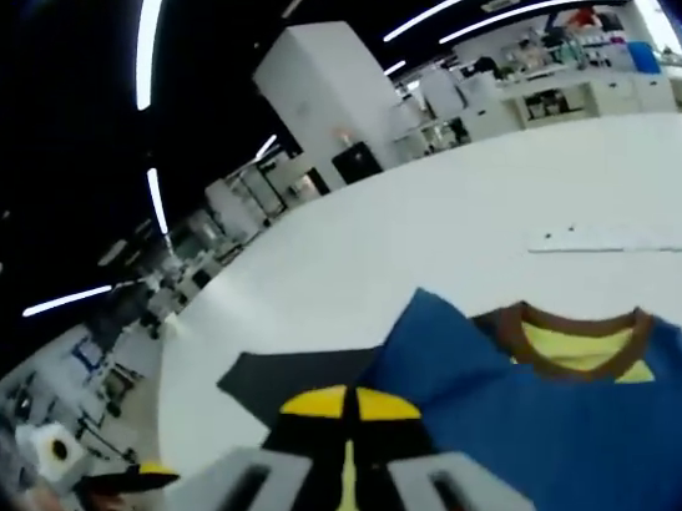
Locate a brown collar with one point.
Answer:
(584,323)

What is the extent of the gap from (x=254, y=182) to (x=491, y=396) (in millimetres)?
5830

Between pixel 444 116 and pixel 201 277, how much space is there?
13.559 feet

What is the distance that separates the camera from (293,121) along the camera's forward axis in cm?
274.2

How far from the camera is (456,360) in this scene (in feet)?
0.554

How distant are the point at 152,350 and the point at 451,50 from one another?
6319mm

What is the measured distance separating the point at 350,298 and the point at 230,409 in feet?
0.842

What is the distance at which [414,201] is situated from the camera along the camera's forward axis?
22.96 inches

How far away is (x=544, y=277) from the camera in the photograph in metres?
0.210

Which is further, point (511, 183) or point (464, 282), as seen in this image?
point (511, 183)

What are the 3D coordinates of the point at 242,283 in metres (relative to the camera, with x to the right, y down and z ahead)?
(-0.355, 0.099, 0.895)

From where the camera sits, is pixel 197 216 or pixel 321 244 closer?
pixel 321 244

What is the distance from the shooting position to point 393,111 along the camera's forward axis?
7.233ft

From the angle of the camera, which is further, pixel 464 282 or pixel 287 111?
pixel 287 111

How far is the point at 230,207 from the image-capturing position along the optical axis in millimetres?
5089

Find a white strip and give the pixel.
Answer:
[626,237]

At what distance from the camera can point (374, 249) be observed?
1.600 feet

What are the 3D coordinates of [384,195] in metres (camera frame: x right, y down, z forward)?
(0.129, -0.180, 0.758)

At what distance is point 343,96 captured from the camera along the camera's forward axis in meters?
2.171
